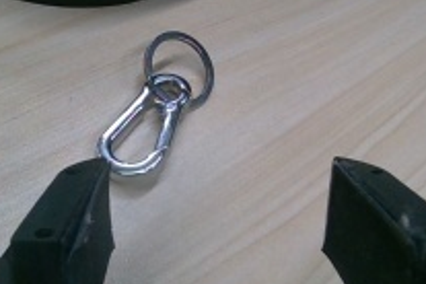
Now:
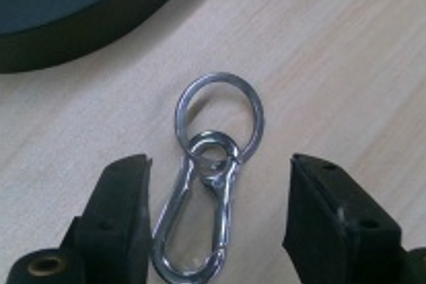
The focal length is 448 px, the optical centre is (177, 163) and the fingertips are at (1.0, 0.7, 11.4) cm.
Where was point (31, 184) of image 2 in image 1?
[7, 75]
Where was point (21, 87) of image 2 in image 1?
[21, 11]
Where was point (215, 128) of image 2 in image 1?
[174, 78]
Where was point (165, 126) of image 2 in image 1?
[133, 69]
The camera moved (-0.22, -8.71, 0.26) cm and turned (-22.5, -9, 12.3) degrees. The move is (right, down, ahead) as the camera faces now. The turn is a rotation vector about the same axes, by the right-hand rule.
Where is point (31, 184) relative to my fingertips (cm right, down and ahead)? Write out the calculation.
Match in image 1: (7, 75)
Lens distortion: small
Corrected for the turn = (7, 75) rotated by (22.5, 9, -12.3) degrees = (29, -84)
Parallax in y = -84 - 184 = -268 px
Pixels from centre = -84 - 163 = -247 px
Depth = (focal length * move down - pixels from centre * move ahead) / parallax = (448 * (-8.71) - (-247) * 0.26) / (-268) = (-3902.08 - (-64.22)) / (-268) = -3837.86 / (-268) = 14.3 cm
Right of the camera = (x - centre x) * depth / focal length = (31 - 177) * 14.3 / 448 = -4.7 cm
Down from the camera = (y - centre y) * depth / focal length = (184 - 163) * 14.3 / 448 = 0.7 cm
From the fingertips = (right, down, depth) - fingertips = (-4.7, 0.7, 14.3) - (1.0, 0.7, 11.4) = (-5.7, 0.0, 2.9) cm
If I closed now, would that point be between the fingertips? no
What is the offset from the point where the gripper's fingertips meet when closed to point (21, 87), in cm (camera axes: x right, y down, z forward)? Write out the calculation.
Match in image 1: (21, 11)
Lens distortion: small
Corrected for the turn = (21, 11) rotated by (22.5, 9, -12.3) degrees = (17, -171)
Parallax in y = -171 - 87 = -258 px
Pixels from centre = -171 - 163 = -334 px
Depth = (focal length * move down - pixels from centre * move ahead) / parallax = (448 * (-8.71) - (-334) * 0.26) / (-258) = (-3902.08 - (-86.84)) / (-258) = -3815.24 / (-258) = 14.8 cm
Right of the camera = (x - centre x) * depth / focal length = (21 - 177) * 14.8 / 448 = -5.2 cm
Down from the camera = (y - centre y) * depth / focal length = (87 - 163) * 14.8 / 448 = -2.5 cm
From the fingertips = (right, down, depth) - fingertips = (-5.2, -2.5, 14.8) - (1.0, 0.7, 11.4) = (-6.2, -3.2, 3.4) cm
If I closed now, would that point be between the fingertips? no
